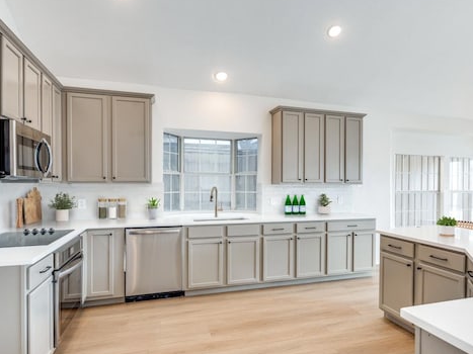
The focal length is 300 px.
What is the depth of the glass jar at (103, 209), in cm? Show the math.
Opposite edges: (102, 197), (103, 219)
Physical span ~ 27.1 cm
Apparent span = sqrt((103 - 102)**2 + (219 - 197)**2) = 22 px
Depth = focal length * physical span / apparent span = 300 * 27.1 / 22 = 369.5 cm
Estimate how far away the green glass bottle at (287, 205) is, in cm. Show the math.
Opposite edges: (288, 194), (288, 215)
Physical span ~ 31.5 cm
Apparent span = 215 - 194 = 21 px
Depth = focal length * physical span / apparent span = 300 * 31.5 / 21 = 450.0 cm
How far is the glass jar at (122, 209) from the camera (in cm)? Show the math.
Opposite edges: (122, 197), (121, 219)
Physical span ~ 27.3 cm
Apparent span = sqrt((122 - 121)**2 + (219 - 197)**2) = 22 px
Depth = focal length * physical span / apparent span = 300 * 27.3 / 22 = 372.3 cm
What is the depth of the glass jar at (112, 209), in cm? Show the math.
Opposite edges: (112, 198), (112, 219)
Physical span ~ 26.2 cm
Apparent span = 219 - 198 = 21 px
Depth = focal length * physical span / apparent span = 300 * 26.2 / 21 = 374.3 cm
